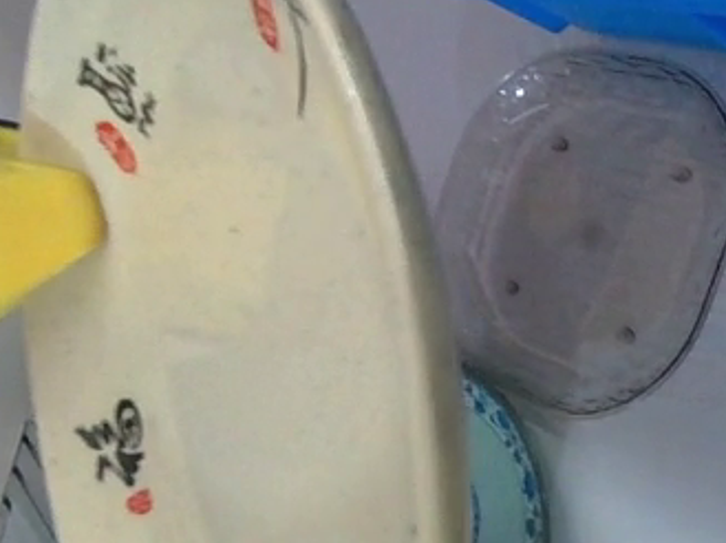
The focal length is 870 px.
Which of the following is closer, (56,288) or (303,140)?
(303,140)

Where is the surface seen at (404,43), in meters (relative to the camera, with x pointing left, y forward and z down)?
(-0.023, 0.462, -0.121)

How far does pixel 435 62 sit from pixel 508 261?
0.396 feet

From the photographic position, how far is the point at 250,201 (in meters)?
0.14

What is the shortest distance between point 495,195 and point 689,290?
0.361 feet

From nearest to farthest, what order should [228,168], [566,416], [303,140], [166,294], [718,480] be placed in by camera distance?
[303,140]
[228,168]
[166,294]
[718,480]
[566,416]

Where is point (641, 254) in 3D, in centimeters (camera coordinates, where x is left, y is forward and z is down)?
(-10.9, 33.2, -0.7)

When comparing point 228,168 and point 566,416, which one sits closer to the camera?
point 228,168

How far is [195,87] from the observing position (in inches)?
5.65

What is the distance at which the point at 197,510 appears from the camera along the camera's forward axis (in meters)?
0.16

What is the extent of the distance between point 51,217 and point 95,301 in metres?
0.02

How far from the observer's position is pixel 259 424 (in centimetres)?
14.2

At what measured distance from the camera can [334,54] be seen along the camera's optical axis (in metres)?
0.08

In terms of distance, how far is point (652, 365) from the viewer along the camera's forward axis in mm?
322

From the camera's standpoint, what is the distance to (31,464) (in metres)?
0.74

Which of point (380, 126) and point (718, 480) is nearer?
point (380, 126)

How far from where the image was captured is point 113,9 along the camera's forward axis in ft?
0.49

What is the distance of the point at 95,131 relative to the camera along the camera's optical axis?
17.1 cm

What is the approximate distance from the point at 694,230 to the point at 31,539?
609 millimetres

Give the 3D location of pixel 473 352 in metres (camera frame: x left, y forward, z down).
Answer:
(-0.050, 0.386, 0.036)

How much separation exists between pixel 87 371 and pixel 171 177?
0.05 m

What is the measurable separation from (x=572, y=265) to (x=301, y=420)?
0.25m

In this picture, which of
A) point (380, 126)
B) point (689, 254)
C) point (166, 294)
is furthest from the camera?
point (689, 254)
